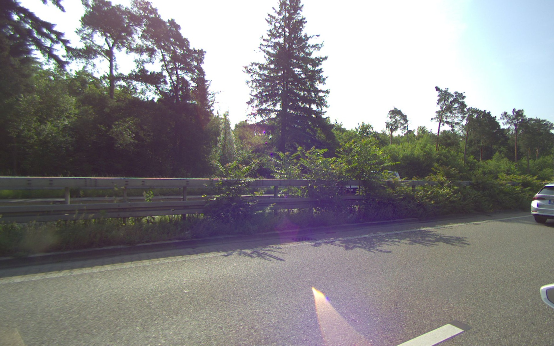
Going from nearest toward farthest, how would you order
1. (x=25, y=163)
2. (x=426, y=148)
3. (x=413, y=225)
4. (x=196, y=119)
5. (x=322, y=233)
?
(x=322, y=233) → (x=413, y=225) → (x=25, y=163) → (x=196, y=119) → (x=426, y=148)

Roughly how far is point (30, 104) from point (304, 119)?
2704cm

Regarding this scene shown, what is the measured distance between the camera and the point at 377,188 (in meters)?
9.96

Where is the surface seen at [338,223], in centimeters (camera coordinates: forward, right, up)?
(831, 174, -135)

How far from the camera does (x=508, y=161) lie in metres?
69.9

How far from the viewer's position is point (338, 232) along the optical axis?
7.51 meters

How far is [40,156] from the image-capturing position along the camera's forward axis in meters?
24.4

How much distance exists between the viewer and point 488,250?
19.0ft

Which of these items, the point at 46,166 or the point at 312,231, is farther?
the point at 46,166

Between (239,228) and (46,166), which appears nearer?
(239,228)

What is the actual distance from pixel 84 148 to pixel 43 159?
800cm

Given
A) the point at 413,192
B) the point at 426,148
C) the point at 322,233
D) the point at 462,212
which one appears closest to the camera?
the point at 322,233

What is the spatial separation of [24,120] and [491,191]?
35.1 m

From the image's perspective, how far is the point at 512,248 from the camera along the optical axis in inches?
237

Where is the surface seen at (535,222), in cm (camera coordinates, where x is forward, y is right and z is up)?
(958, 865, -154)

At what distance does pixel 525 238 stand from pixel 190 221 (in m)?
8.23

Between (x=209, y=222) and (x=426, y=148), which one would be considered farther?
(x=426, y=148)

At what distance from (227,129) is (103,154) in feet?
47.5

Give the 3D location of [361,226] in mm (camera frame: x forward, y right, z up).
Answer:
(8481, 2454, -1470)

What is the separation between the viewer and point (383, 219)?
30.1ft

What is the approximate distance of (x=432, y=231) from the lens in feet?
25.3

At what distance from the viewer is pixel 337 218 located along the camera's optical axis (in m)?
8.38

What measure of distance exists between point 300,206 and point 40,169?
87.6ft
